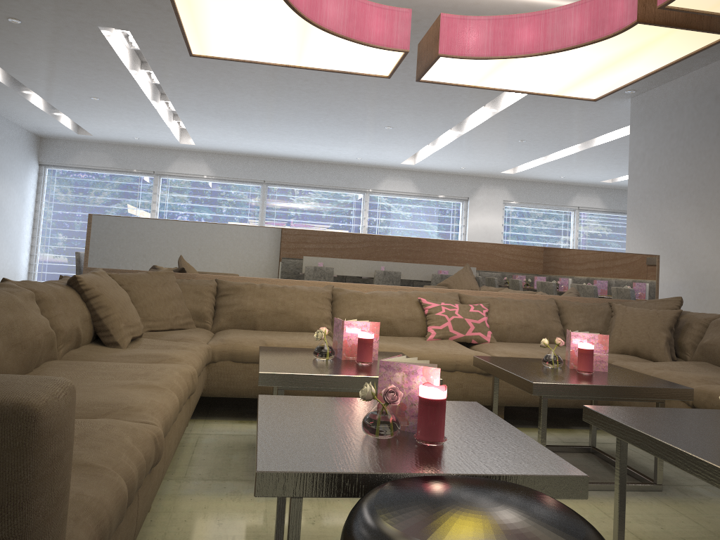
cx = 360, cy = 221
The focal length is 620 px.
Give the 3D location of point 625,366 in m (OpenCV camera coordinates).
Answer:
(1.36, 0.75, 3.19)

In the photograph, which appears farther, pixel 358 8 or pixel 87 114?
pixel 87 114

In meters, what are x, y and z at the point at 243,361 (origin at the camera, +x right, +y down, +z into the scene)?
(-0.56, 0.68, 3.00)

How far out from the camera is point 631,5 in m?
2.66

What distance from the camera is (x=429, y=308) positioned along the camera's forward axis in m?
3.64

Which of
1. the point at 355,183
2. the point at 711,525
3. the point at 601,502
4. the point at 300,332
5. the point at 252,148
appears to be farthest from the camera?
the point at 355,183

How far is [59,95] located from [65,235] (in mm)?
3627

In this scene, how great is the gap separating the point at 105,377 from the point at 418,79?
238cm

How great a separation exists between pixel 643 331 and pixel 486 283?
101cm

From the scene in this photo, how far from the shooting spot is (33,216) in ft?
32.1

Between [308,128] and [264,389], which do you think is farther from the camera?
[308,128]

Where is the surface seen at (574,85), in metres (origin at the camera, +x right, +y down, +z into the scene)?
(1.23, -0.78, 3.55)

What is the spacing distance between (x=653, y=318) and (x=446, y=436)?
2.49 m

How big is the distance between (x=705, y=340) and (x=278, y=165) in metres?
7.95

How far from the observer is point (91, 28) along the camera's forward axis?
15.8ft

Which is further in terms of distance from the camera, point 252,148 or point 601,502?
point 252,148

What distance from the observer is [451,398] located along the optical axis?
3.16m

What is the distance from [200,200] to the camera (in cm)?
1032

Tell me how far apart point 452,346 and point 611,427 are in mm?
1619

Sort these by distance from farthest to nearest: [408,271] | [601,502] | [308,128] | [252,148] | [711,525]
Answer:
[252,148] > [308,128] > [408,271] > [601,502] > [711,525]

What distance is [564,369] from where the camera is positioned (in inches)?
105

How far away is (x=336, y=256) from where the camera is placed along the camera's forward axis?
396 centimetres

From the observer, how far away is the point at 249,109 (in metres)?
7.10
